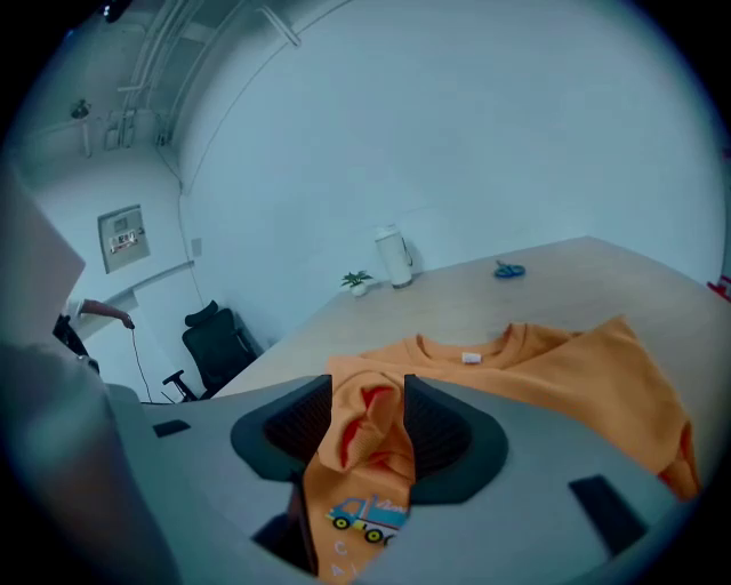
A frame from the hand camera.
Is the surface at (x=273, y=234) less than 50 in from the camera?
Yes
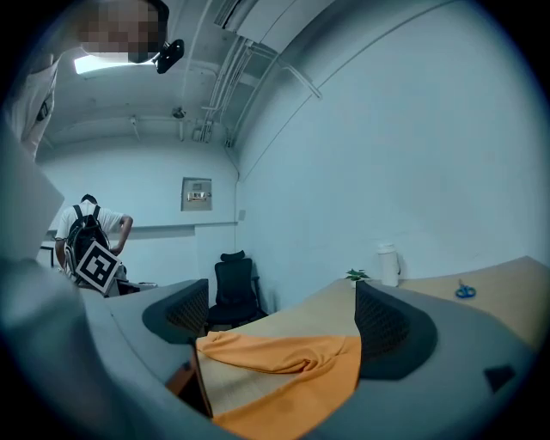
Is the surface at (x=226, y=173) less than 40 in from the camera?
No
